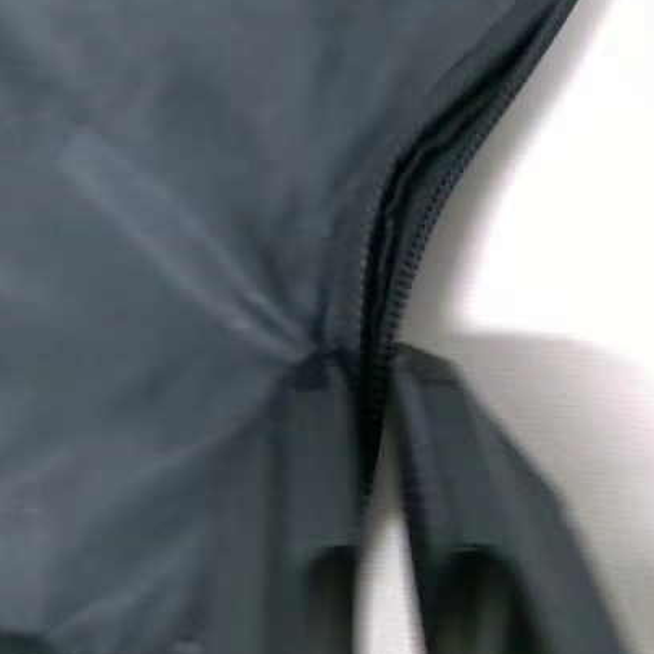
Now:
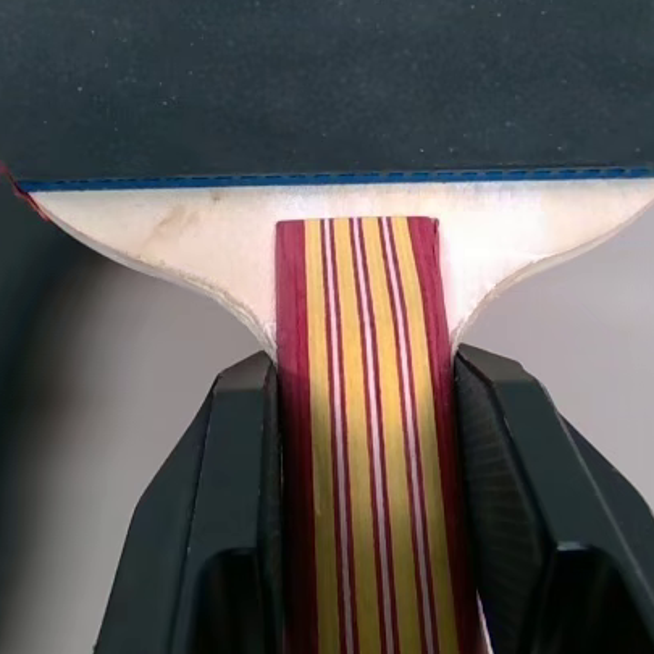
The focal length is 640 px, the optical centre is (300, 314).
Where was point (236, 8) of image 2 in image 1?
out of view
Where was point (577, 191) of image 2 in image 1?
out of view
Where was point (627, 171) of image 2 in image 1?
out of view
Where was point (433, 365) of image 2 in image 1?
moved
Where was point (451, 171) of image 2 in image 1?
out of view
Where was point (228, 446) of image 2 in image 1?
on the gripper
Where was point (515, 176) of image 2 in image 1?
out of view
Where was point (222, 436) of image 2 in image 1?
on the gripper
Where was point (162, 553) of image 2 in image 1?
on the gripper
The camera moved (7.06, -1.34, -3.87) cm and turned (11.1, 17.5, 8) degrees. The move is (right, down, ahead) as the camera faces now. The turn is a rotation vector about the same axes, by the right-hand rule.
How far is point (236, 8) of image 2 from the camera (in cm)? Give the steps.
Match in image 1: out of view, so can't triangulate
Depth by eye ≈ 10.9 cm
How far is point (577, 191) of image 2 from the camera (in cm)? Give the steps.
Match in image 1: out of view, so can't triangulate
Depth by eye ≈ 10.6 cm
